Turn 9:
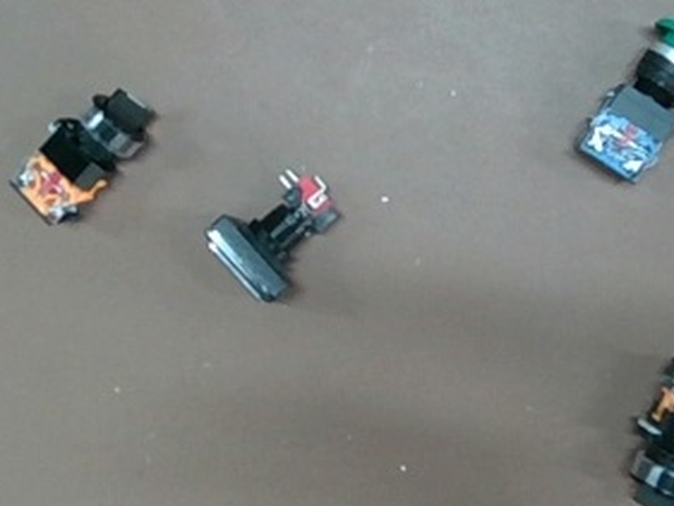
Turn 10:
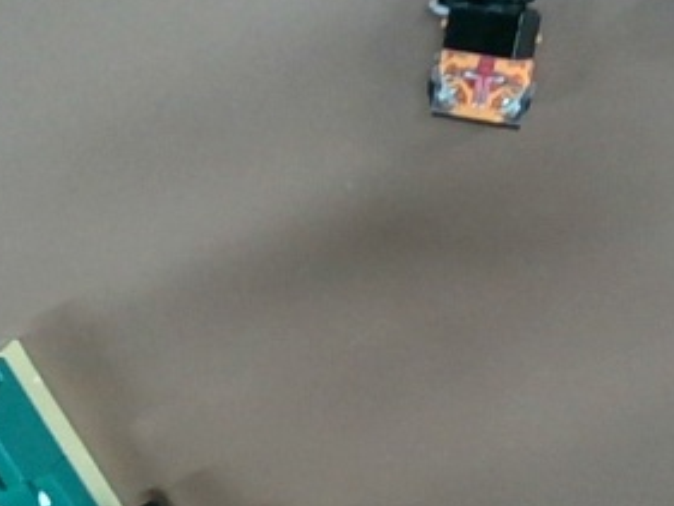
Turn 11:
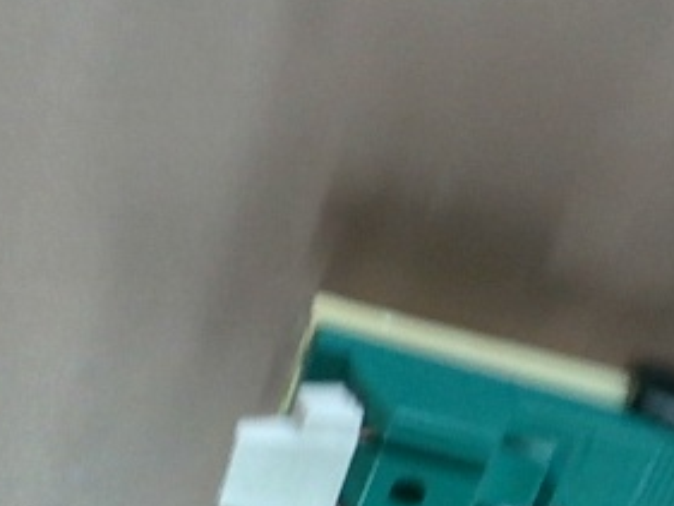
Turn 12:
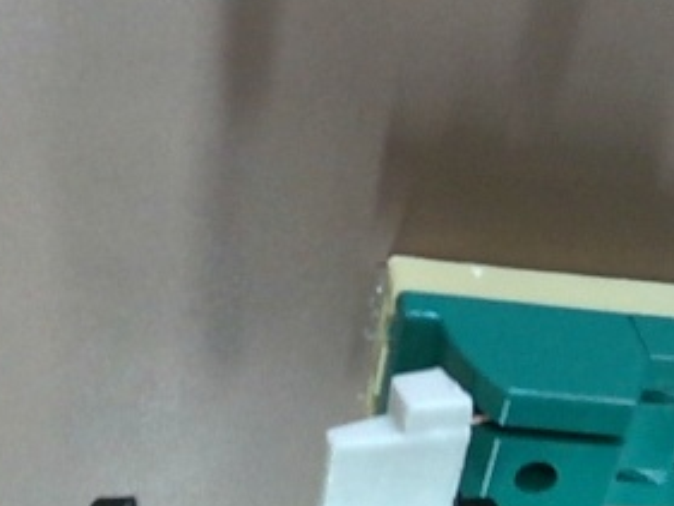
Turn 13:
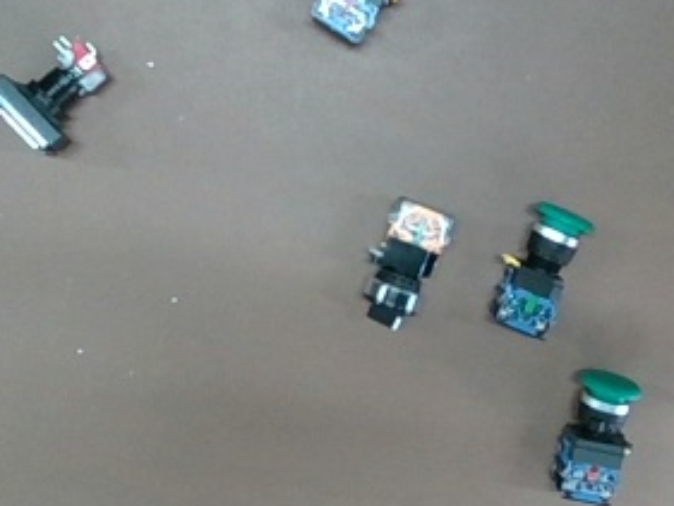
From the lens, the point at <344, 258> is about 579 mm away.
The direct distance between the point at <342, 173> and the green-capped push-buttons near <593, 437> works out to 225 mm.
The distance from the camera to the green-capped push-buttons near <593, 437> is 574 mm.
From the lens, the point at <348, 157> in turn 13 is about 571 mm away.
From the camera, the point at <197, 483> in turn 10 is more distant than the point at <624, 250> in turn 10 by 59 mm.
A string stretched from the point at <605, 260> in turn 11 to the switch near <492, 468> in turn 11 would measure 64 mm.
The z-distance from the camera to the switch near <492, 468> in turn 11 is 235 mm.
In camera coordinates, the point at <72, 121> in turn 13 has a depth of 566 mm.
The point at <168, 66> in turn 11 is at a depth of 229 mm.
